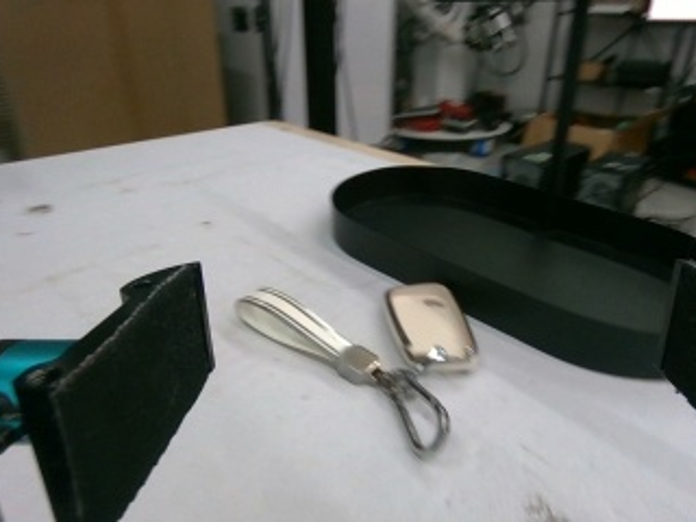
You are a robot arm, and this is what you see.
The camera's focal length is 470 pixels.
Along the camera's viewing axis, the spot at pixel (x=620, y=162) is 1.7 meters out.
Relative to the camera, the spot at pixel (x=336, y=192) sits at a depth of 0.4 meters.
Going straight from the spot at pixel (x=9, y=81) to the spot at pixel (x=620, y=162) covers 2.1 meters.
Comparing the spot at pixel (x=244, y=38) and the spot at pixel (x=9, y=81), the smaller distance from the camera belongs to the spot at pixel (x=9, y=81).
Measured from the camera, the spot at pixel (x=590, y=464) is 0.2 meters away.
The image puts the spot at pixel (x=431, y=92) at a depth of 3.0 meters.
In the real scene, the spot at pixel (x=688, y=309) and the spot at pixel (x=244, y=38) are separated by 2.4 meters, point to point.
